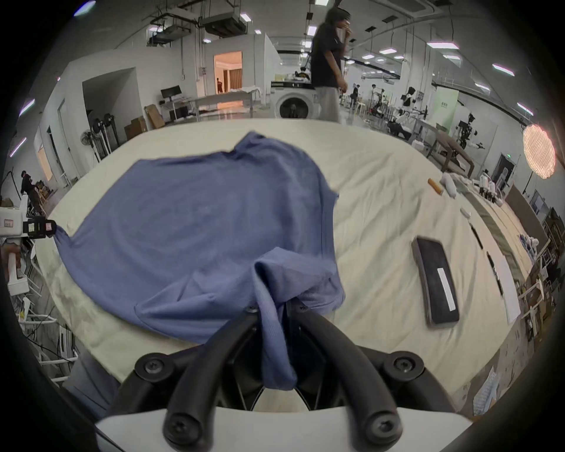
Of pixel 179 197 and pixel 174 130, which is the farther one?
pixel 174 130

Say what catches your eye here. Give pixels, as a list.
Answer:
- flat black rectangular case [435,283]

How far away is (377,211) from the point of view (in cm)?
30.3

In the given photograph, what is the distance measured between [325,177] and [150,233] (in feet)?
1.28

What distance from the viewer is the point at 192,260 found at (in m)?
0.22

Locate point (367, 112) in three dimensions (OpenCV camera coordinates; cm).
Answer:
(392.2, -528.3, 594.1)

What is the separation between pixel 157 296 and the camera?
12.5 centimetres

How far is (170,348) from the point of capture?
13.7 centimetres

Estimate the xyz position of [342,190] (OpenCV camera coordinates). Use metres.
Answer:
(0.130, -0.078, 0.345)

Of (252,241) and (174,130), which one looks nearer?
(252,241)

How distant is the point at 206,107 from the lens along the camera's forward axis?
5046mm

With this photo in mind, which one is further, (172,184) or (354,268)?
(172,184)

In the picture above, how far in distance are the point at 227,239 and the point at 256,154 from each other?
253mm

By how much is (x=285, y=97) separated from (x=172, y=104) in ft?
16.79

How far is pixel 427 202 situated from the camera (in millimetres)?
342

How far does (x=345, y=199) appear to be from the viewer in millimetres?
325

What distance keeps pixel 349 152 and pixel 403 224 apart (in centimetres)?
33.0

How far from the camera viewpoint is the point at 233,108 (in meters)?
4.97
